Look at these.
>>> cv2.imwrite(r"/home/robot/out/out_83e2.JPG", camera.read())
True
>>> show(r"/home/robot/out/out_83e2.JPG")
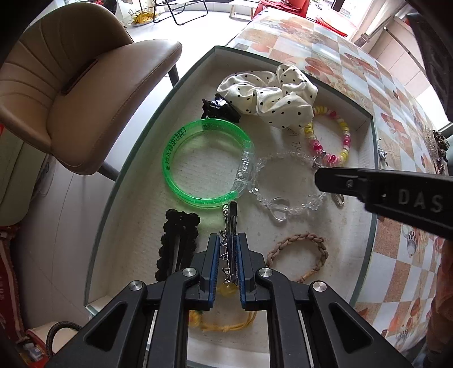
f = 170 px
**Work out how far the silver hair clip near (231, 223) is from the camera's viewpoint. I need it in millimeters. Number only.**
126

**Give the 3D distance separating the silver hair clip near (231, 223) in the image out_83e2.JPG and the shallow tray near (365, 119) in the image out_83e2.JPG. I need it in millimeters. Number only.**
209

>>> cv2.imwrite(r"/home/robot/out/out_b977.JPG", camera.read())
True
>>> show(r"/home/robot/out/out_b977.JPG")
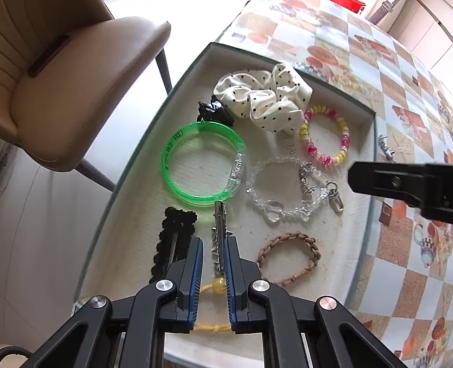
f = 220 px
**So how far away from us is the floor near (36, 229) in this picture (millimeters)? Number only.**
675

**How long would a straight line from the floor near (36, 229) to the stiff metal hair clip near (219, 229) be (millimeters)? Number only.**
992

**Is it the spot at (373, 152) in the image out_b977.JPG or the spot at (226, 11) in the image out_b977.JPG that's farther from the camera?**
spot at (226, 11) in the image out_b977.JPG

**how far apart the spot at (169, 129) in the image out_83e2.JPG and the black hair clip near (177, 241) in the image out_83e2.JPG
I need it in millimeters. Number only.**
98

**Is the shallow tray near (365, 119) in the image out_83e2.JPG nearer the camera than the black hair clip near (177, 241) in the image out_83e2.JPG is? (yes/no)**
no

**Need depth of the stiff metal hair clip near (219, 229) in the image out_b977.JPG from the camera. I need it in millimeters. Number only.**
176

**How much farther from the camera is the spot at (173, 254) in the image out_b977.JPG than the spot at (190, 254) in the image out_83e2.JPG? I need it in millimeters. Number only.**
41

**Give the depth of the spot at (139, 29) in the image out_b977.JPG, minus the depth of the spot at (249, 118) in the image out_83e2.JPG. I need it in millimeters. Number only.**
275

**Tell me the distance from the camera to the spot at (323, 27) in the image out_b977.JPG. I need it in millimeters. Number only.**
300

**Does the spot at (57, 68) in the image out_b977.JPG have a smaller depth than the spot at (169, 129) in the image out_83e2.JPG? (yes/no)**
no

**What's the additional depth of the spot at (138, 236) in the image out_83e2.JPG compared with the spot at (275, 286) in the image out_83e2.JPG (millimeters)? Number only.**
63

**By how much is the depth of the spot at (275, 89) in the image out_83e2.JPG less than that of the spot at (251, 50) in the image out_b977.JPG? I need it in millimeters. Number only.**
123

